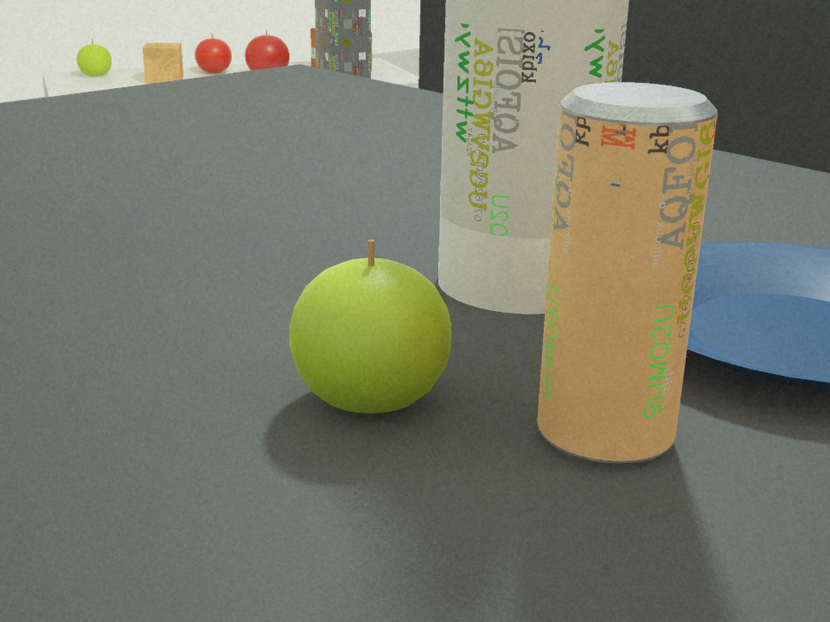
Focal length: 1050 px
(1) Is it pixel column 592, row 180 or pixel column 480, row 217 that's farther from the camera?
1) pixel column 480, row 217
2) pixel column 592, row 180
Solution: 1
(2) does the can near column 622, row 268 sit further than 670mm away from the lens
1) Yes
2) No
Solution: 2
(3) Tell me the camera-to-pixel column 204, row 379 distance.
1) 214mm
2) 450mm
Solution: 2
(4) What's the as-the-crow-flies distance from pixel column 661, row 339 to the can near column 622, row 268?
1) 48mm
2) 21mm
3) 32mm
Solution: 3
